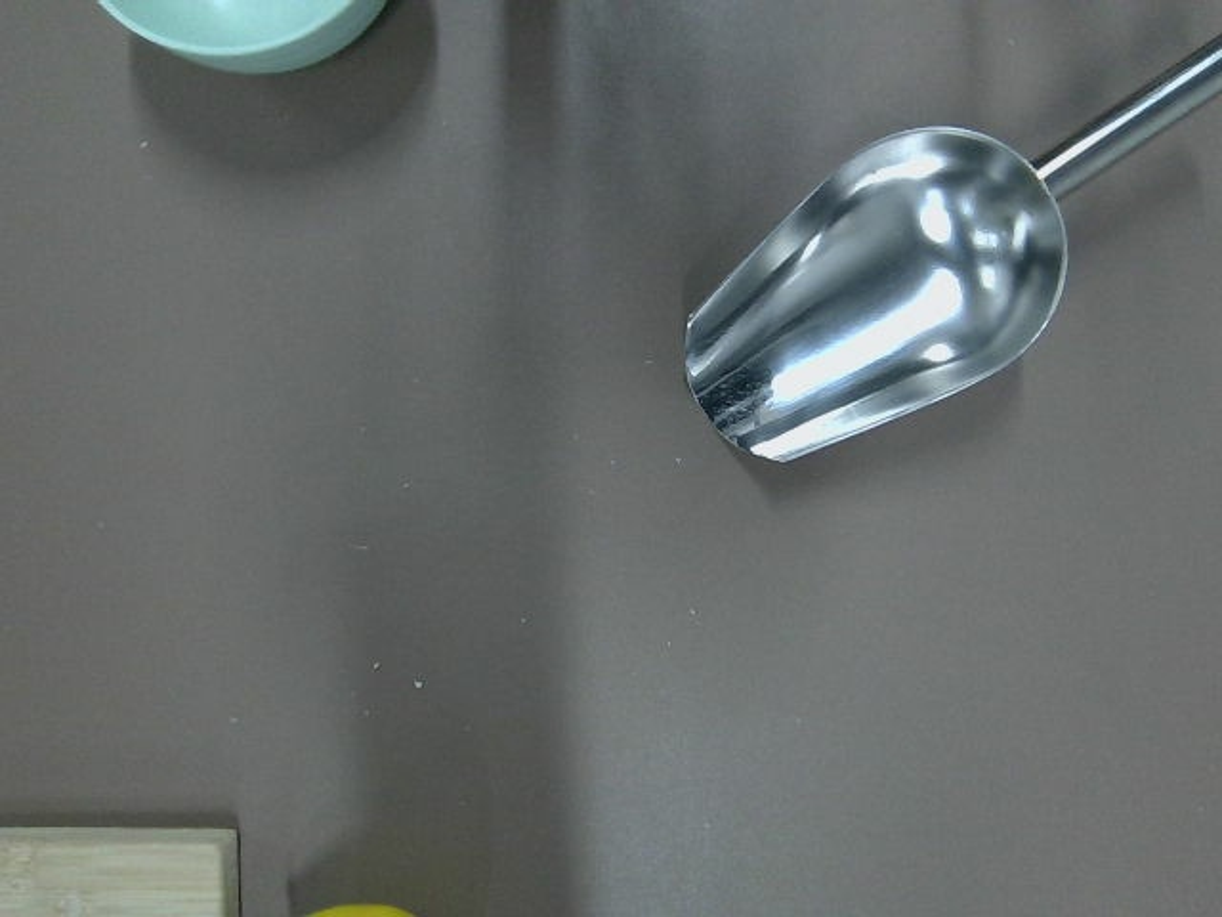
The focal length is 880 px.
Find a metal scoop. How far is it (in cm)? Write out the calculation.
Location: (913, 276)
Edge pixels: (918, 131), (1021, 353)
Apparent size = sqrt((1021 - 918)**2 + (353 - 131)**2) = 245 px
Real size ~ 9.3 cm
Depth = focal length * real size / apparent size = 880 * 9.3 / 245 = 33.4 cm
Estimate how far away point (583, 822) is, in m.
0.36
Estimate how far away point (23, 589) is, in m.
0.38
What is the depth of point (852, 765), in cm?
35.9
